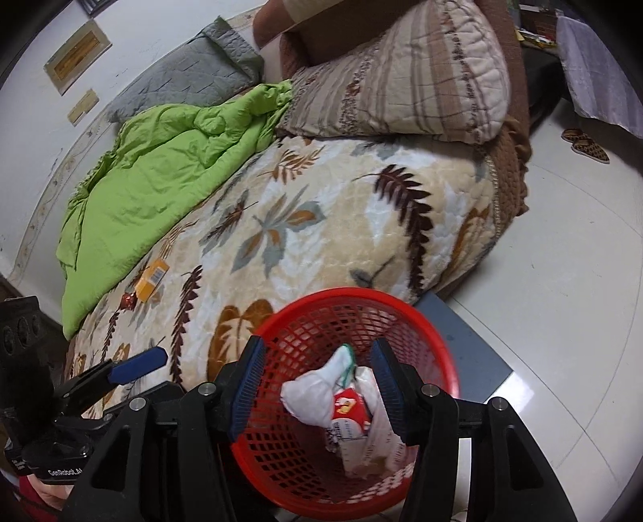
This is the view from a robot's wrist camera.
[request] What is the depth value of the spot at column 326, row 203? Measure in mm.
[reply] 336 millimeters
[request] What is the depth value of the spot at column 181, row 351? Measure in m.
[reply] 0.303 meters
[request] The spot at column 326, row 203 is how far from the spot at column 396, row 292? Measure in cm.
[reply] 15.5 centimeters
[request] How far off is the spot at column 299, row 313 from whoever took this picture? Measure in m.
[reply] 0.250 meters
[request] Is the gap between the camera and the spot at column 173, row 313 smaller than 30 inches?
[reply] yes
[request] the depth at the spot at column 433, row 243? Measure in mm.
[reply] 298 millimeters
